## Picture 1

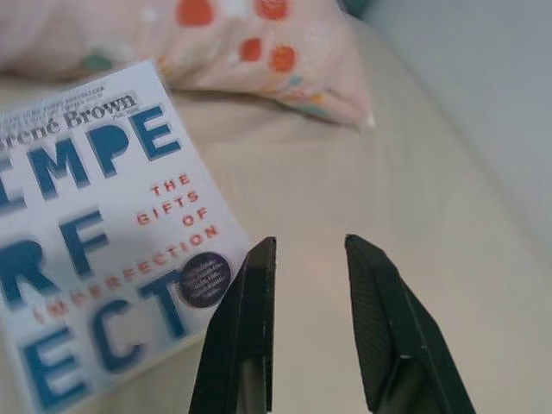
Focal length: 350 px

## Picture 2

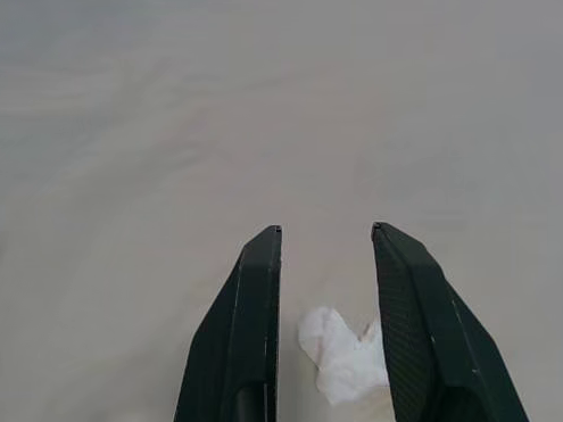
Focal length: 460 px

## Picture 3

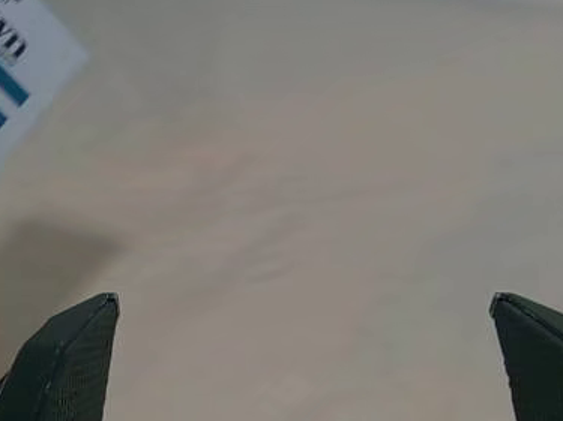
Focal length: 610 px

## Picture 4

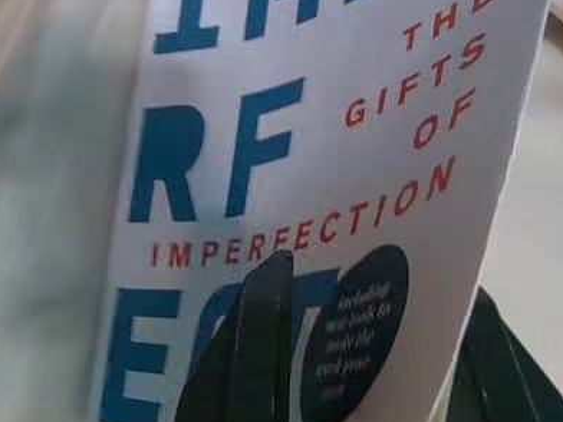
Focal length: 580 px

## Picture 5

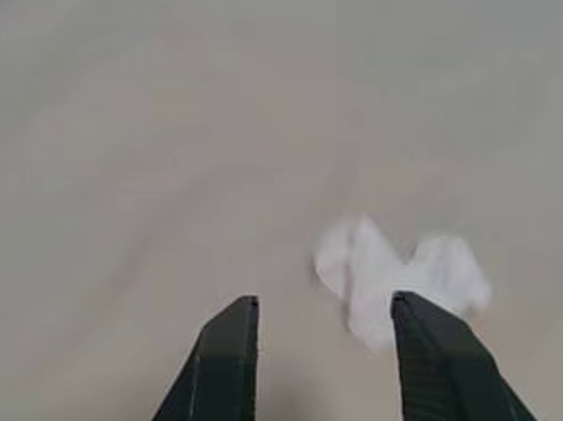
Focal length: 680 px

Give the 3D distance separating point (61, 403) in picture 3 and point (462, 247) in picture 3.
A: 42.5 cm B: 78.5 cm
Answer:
A: 42.5 cm
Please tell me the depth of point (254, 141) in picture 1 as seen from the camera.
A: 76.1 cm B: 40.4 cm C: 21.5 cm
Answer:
B: 40.4 cm
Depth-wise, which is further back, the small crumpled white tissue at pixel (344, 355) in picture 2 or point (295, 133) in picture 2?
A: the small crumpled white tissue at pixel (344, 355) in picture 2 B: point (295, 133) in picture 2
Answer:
B: point (295, 133) in picture 2
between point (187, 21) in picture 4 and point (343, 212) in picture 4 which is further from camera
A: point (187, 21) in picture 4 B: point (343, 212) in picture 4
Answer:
A: point (187, 21) in picture 4
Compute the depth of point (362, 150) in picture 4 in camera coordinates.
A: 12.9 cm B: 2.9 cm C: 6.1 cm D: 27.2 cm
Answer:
A: 12.9 cm
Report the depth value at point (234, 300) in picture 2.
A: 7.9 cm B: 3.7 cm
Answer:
A: 7.9 cm
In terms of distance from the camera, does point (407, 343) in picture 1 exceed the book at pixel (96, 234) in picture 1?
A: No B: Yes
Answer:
A: No
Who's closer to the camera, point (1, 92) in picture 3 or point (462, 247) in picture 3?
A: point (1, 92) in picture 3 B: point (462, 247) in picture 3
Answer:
A: point (1, 92) in picture 3
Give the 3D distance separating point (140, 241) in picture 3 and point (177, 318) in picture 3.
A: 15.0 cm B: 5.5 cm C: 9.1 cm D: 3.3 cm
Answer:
C: 9.1 cm
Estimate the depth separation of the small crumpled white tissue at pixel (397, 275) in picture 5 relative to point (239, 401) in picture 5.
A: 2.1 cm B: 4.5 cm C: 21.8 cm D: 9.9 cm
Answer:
C: 21.8 cm
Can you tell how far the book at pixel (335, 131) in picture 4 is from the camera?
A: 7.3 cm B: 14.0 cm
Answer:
B: 14.0 cm
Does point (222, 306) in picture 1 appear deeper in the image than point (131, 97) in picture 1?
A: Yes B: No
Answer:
B: No
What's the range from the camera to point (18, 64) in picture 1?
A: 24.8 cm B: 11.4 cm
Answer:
A: 24.8 cm
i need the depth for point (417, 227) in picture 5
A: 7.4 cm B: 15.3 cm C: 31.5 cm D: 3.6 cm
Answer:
C: 31.5 cm
